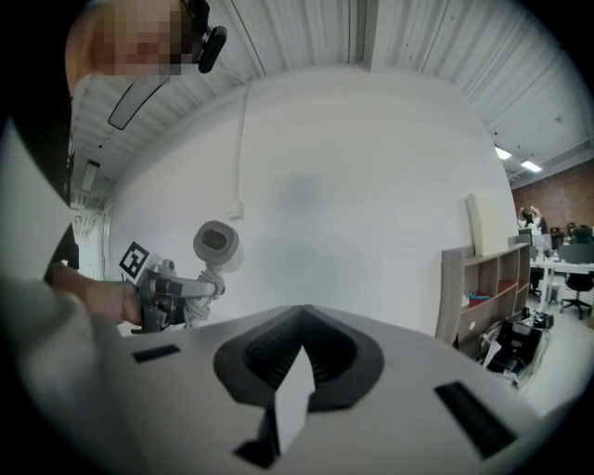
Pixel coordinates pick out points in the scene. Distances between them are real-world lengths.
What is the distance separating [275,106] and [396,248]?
113.0cm

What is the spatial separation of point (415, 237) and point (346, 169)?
0.46 meters

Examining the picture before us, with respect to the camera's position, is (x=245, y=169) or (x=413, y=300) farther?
(x=245, y=169)

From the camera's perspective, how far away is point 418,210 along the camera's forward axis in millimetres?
547

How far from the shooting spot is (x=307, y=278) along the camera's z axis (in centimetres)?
61.5

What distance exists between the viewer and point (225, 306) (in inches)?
26.75

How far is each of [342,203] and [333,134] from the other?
40.0cm

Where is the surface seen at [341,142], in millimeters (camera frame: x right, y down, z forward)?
(220, -489, 641)

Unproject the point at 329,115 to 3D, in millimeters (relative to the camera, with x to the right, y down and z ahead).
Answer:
(181, -707, 666)

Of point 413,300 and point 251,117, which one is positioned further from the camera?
point 251,117

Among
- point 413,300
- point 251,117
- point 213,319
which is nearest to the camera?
point 413,300

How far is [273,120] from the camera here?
0.73m

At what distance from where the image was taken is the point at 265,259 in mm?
658

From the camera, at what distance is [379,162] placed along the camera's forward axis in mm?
598

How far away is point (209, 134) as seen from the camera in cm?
83.1

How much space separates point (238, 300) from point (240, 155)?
2.732ft

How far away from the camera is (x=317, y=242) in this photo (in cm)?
62.1

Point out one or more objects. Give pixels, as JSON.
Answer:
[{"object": "hair dryer", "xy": [214, 242]}]
